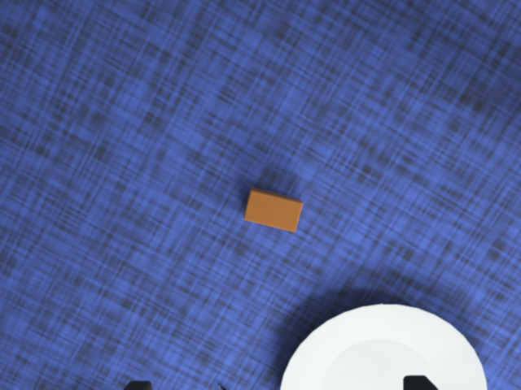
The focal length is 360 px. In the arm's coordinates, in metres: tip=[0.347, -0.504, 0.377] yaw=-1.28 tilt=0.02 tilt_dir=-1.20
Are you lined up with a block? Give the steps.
Block: at (273, 209)
Going straight down, the gripper lands at: (265, 203)
Offset right in the image ≈ 0.007 m
Offset up in the image ≈ -0.006 m
Image right, in the arm's axes = (cos(yaw), sin(yaw)) = (cos(-1.28), sin(-1.28)) = (0.287, -0.958)
Image up, in the arm's axes = (-sin(yaw), cos(yaw)) = (0.958, 0.287)
Move = offset right * image right + offset up * image up = 0.007 * (0.287, -0.958) + (-0.006) * (0.958, 0.287) = (-0.004, -0.008) m
Target = tip + move = (0.347, -0.504) + (-0.004, -0.008) = (0.343, -0.512) m
Distance to move = sqrt((-0.004)^2 + (-0.008)^2) = 0.009 m
Lined up (within 0.02 m)? 0.009 < 0.02, so yes
